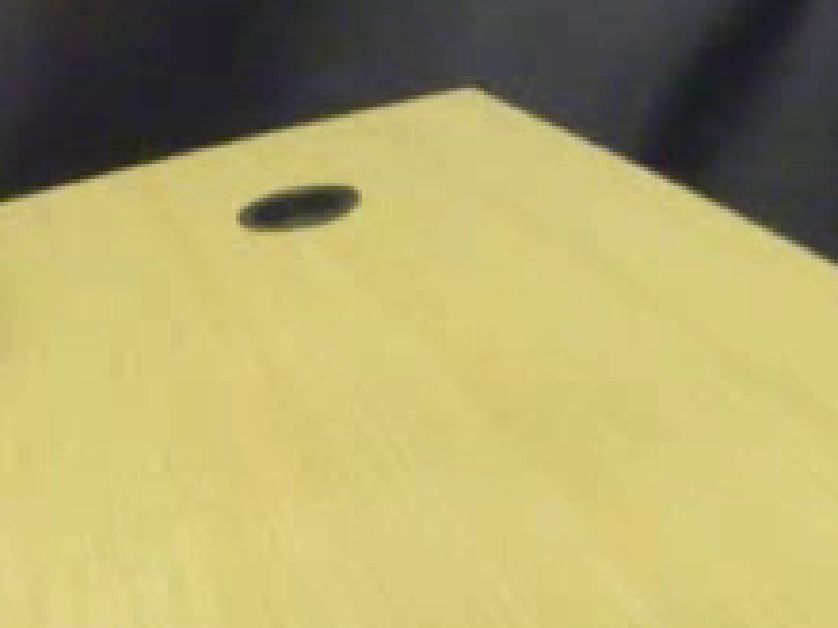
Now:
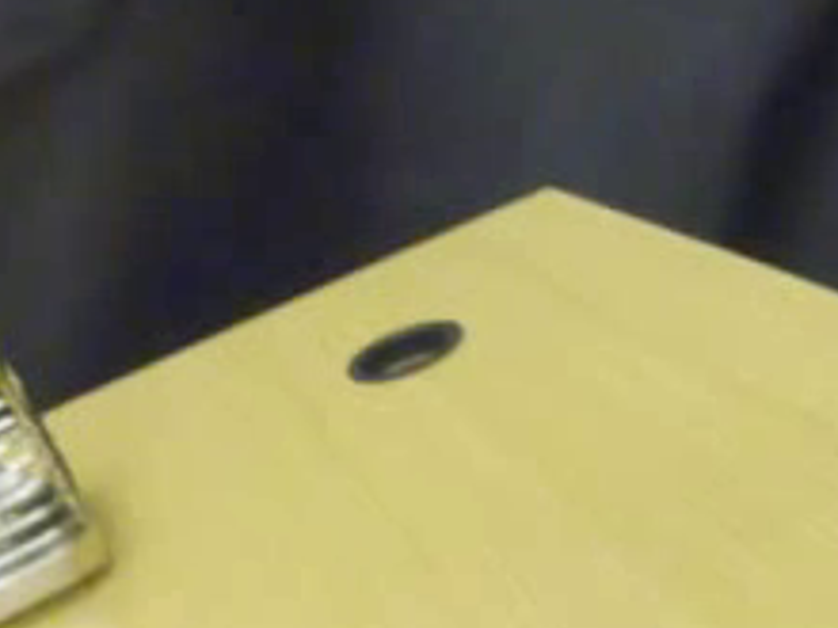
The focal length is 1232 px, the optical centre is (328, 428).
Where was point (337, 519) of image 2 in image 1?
[203, 352]
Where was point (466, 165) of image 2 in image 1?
[393, 53]
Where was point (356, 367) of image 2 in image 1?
[248, 216]
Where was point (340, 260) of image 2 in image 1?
[251, 122]
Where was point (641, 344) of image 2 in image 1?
[530, 237]
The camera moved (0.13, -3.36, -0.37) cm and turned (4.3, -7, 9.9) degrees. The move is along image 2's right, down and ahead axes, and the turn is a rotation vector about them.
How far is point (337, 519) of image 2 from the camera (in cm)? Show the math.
Same point in image 1: (203, 352)
Lens distortion: too large to triangulate
Depth: about 47.2 cm
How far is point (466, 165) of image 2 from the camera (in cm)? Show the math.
Same point in image 1: (393, 53)
Lens distortion: too large to triangulate
Depth: about 85.1 cm
